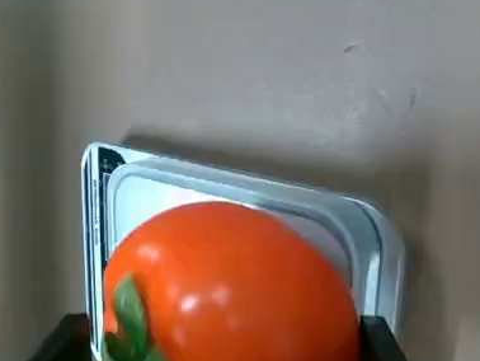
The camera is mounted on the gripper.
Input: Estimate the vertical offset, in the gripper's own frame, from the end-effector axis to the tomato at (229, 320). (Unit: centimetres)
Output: up 1.7
